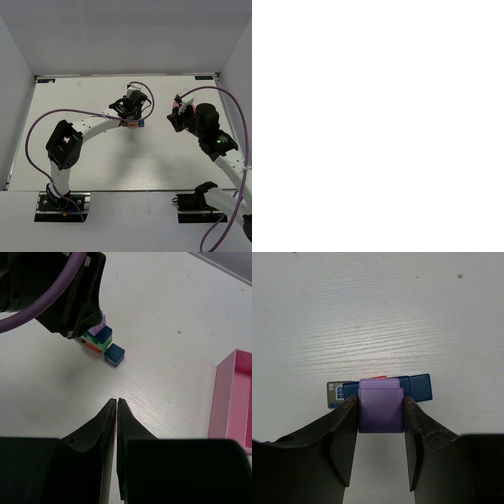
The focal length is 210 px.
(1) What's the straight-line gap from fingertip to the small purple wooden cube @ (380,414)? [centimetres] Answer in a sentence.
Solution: I estimate 1.1 cm.
